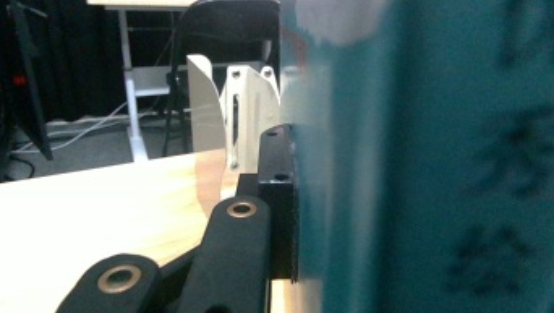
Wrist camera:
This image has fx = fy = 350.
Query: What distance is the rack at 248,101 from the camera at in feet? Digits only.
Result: 1.3
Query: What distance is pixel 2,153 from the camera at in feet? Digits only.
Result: 4.8
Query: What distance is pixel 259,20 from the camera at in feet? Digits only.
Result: 4.2
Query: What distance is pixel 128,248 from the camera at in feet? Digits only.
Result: 1.1
